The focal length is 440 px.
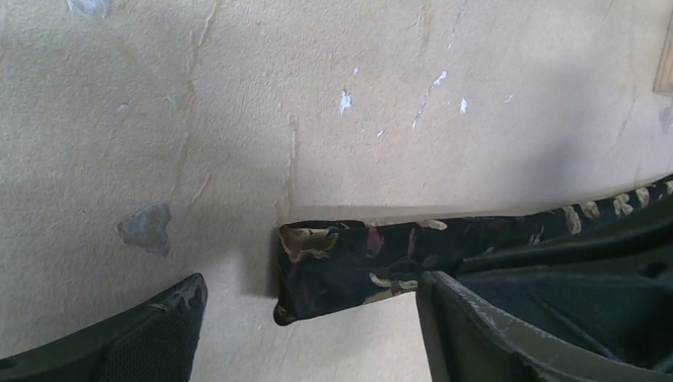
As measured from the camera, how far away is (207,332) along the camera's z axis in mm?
156

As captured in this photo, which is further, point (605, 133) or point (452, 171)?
point (605, 133)

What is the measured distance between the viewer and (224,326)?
0.160 m

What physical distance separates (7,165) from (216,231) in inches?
2.40

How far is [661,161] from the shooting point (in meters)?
0.384

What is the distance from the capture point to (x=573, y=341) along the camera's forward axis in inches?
6.71

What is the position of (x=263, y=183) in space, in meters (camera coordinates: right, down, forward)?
(-0.026, -0.002, 0.157)

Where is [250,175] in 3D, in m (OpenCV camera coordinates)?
(-0.030, -0.005, 0.153)

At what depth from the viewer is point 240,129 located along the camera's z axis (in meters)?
0.147

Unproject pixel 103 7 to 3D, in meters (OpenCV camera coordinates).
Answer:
(-0.062, -0.049, 0.118)

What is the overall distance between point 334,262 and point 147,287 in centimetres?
6.5

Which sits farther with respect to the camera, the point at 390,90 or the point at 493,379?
the point at 390,90

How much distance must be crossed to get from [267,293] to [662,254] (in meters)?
0.147

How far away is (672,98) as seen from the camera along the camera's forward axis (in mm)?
364

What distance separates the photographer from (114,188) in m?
0.129

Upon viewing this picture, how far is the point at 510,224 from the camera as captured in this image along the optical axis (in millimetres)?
233

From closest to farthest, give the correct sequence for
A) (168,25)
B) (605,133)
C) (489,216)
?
(168,25) → (489,216) → (605,133)

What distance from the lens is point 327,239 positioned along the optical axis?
0.526 ft

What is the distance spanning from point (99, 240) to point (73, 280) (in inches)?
0.53

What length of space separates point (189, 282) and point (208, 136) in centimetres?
4.7

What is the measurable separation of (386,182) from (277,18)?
8.1cm

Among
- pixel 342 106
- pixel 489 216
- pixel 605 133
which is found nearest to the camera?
pixel 342 106

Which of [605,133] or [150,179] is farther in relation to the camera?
[605,133]
